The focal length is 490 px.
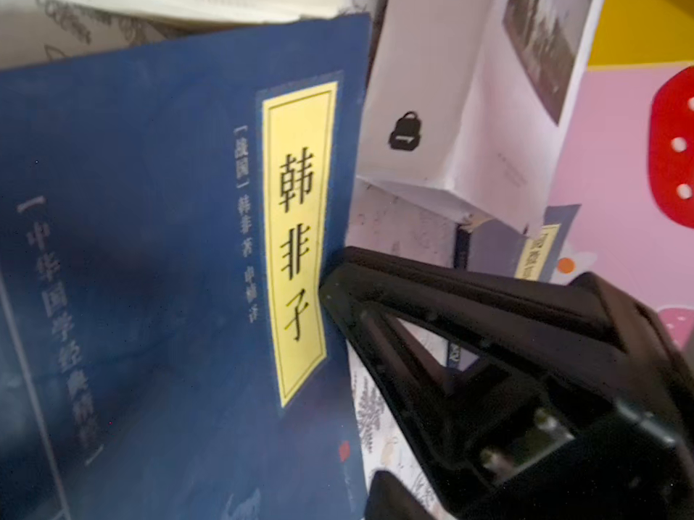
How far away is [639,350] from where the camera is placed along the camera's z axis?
17.7cm

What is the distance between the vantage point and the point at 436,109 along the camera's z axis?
0.186 m

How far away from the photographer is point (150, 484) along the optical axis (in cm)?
10.9

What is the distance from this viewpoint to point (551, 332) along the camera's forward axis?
0.536 feet

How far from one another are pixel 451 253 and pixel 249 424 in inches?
9.01

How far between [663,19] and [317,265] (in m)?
0.394

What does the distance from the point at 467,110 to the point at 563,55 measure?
127mm

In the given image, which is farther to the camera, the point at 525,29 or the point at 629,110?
the point at 629,110

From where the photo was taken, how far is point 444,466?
0.573 ft

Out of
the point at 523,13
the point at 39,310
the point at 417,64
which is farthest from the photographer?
the point at 523,13

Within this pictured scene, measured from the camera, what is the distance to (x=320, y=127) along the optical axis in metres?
0.146

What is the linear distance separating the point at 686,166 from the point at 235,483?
69.2cm

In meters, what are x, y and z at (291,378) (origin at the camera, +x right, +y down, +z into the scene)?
(-0.019, 0.035, 0.160)

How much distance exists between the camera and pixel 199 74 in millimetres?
94

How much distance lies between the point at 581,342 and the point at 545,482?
37 mm

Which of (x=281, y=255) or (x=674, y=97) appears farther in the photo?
(x=674, y=97)

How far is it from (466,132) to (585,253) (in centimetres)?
58.0

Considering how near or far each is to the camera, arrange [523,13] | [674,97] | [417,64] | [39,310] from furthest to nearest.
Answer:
[674,97]
[523,13]
[417,64]
[39,310]

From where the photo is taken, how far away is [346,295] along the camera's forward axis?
0.167 metres

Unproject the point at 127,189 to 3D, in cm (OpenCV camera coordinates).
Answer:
(-4.2, -1.2, 8.6)

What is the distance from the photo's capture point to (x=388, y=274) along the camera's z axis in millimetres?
166

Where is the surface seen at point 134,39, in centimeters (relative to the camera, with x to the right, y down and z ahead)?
(-4.2, -4.2, 8.8)

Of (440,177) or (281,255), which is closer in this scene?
(281,255)
